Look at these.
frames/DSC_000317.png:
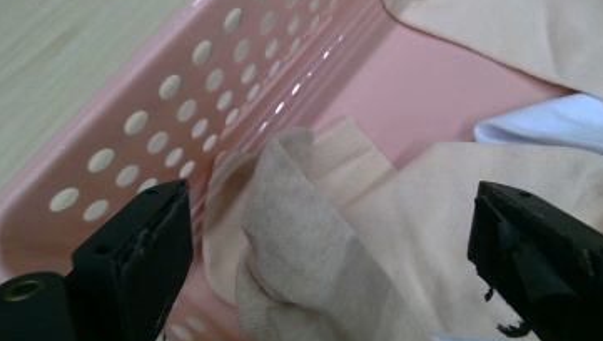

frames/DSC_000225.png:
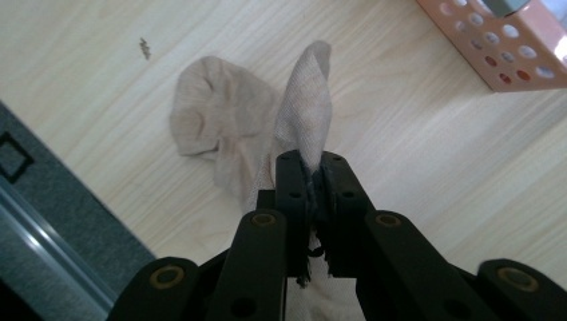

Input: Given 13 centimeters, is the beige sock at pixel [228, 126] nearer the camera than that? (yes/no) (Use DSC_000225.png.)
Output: no
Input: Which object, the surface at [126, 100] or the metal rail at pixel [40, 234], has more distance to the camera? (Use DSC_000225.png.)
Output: The metal rail at pixel [40, 234], it's more distant.
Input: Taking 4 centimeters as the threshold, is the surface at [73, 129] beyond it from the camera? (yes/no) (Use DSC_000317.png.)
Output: yes
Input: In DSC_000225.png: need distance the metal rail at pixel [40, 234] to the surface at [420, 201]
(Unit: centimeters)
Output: Best guess: 113.7 centimeters.
